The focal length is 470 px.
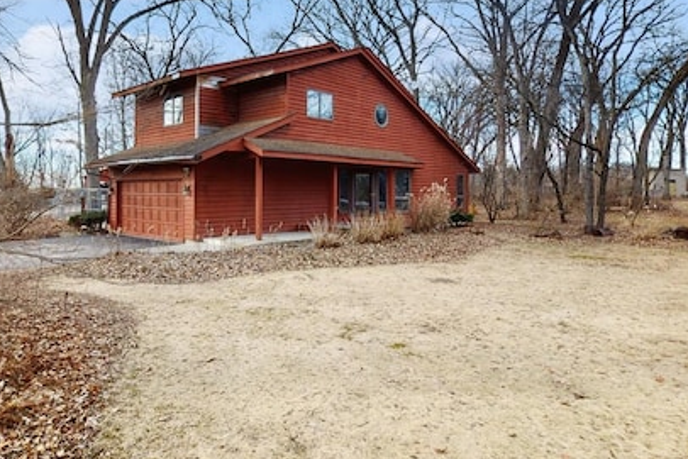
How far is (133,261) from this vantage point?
9287 mm

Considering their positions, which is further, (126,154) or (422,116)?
(422,116)

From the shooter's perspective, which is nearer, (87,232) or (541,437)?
(541,437)

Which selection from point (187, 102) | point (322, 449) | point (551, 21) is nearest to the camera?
point (322, 449)

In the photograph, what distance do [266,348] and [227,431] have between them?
1.60 meters

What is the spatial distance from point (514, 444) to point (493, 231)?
546 inches

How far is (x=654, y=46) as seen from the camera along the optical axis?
66.7 feet

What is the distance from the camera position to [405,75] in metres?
24.5

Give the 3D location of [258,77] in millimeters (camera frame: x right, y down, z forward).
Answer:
(-2498, -4396, 13019)

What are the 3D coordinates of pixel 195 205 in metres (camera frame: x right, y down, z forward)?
(-3.99, -0.65, 12.22)

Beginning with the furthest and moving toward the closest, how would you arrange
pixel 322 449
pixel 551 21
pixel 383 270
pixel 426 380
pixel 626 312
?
pixel 551 21 > pixel 383 270 > pixel 626 312 > pixel 426 380 > pixel 322 449

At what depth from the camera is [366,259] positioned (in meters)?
10.2

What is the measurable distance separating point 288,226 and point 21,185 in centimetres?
806

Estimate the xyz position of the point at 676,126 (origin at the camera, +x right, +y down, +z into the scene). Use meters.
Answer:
(22.31, -7.19, 33.90)

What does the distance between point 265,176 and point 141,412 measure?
11.1m

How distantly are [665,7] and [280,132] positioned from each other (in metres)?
14.0

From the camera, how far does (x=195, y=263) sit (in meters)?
9.30

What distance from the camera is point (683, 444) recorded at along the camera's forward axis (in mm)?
3301

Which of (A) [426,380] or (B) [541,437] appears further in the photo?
(A) [426,380]

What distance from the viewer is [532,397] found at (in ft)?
12.8

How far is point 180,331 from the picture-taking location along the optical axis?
530 cm

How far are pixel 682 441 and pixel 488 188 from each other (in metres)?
19.1

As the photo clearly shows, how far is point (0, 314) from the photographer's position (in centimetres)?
508
